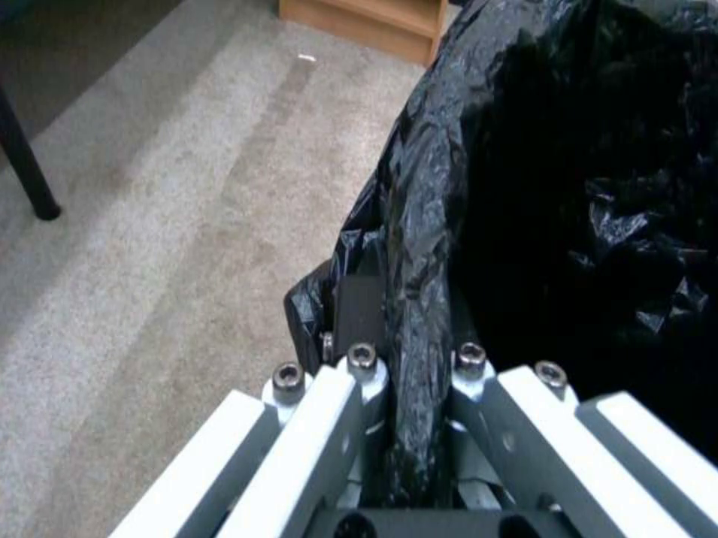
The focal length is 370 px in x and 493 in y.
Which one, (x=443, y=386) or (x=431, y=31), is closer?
(x=443, y=386)

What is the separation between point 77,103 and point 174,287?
0.368m

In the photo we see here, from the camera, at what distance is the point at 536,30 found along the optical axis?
0.128m

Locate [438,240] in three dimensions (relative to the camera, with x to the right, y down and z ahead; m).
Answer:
(0.022, -0.006, 0.103)

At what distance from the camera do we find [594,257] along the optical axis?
19.1 centimetres

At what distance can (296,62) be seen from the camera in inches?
31.82

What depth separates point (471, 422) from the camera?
0.302 ft

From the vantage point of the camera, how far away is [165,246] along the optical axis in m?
0.501

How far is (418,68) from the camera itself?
2.922 feet

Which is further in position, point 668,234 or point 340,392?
point 668,234

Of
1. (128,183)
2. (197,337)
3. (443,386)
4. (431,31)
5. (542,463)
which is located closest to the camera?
(542,463)

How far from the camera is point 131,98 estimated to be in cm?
65.1

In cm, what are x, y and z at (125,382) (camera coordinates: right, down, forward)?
(-25.6, 9.4, 40.0)

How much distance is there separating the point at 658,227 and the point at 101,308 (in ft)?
1.737

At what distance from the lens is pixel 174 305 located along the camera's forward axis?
0.458m

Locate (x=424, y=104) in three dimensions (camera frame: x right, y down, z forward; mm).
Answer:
(22, -41, 122)

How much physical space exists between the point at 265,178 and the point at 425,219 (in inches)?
21.14

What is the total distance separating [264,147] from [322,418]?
614 millimetres

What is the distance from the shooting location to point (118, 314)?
44.0 cm

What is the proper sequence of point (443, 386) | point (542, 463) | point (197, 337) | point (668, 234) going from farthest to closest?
1. point (197, 337)
2. point (668, 234)
3. point (443, 386)
4. point (542, 463)

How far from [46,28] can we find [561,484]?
39.24 inches

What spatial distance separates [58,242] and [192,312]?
0.658 ft

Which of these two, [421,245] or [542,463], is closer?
[542,463]
